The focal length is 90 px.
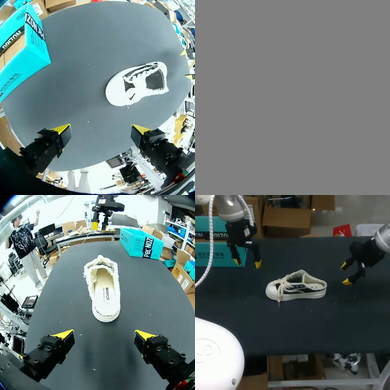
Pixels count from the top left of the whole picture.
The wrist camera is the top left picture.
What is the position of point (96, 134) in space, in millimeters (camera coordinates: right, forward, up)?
(-6, 293, -134)

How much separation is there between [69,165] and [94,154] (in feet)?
0.516

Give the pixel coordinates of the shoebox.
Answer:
(11, 50)

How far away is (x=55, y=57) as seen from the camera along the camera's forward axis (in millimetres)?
231

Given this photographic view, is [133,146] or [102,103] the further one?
[133,146]

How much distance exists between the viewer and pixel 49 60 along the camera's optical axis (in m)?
0.221

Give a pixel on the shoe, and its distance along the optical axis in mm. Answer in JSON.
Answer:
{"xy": [139, 82], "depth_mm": 201}

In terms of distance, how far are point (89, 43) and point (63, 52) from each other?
0.289 feet

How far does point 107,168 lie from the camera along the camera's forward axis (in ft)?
3.871

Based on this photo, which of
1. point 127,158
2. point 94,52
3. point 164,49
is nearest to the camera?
point 94,52

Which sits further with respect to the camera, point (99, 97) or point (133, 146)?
point (133, 146)

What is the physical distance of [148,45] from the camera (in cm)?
26.6

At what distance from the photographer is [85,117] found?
0.276m

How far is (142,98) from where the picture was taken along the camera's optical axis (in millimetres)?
297

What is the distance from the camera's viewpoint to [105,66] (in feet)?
0.849

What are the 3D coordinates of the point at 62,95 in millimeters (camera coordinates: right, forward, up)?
(-112, 254, 5)

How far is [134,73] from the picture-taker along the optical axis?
0.730ft

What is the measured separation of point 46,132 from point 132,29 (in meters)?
0.412

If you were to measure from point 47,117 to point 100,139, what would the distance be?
0.693 feet
